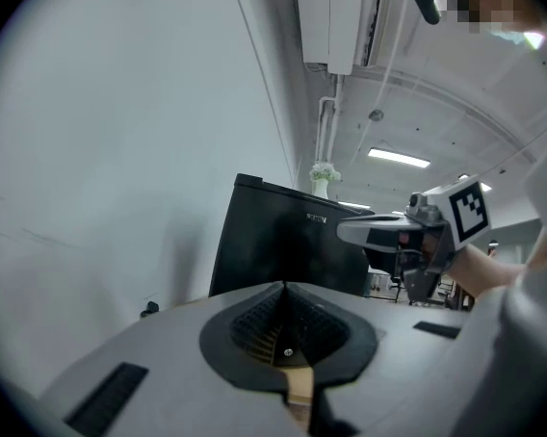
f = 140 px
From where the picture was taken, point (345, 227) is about 16.4 cm away.
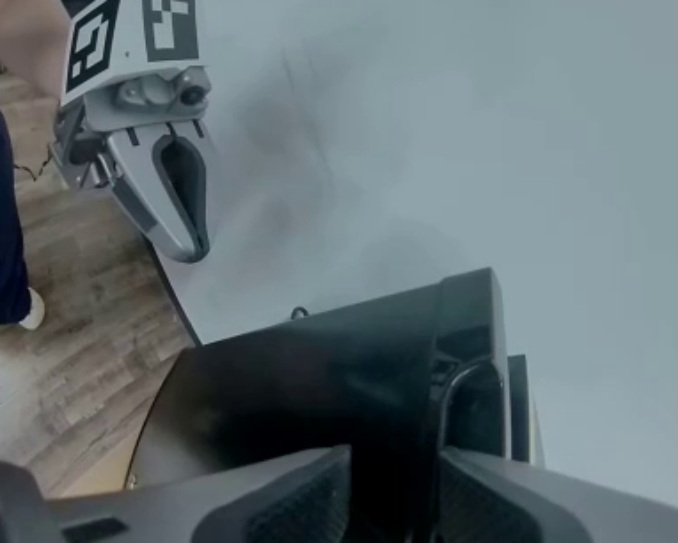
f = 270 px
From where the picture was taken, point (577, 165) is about 28.0 cm away.
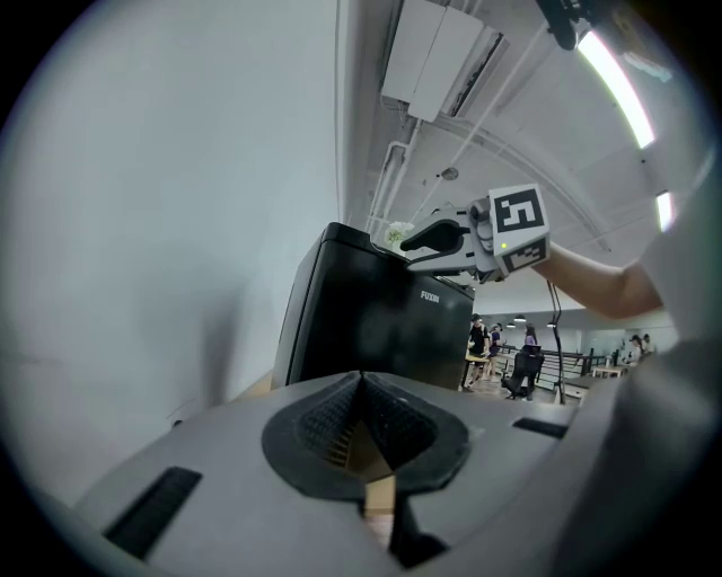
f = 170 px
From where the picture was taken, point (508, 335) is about 590.9 cm away.
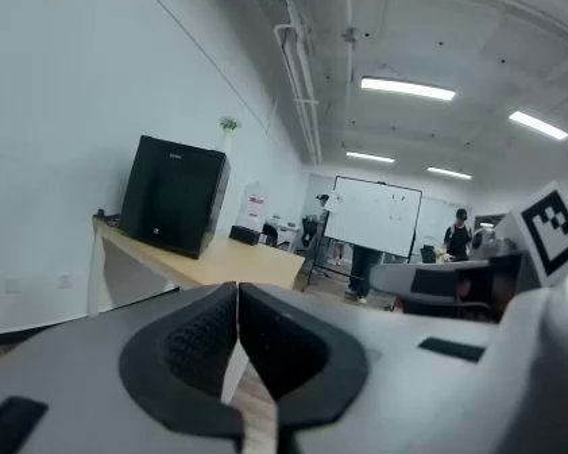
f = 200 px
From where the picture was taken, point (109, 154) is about 79.7 cm away.
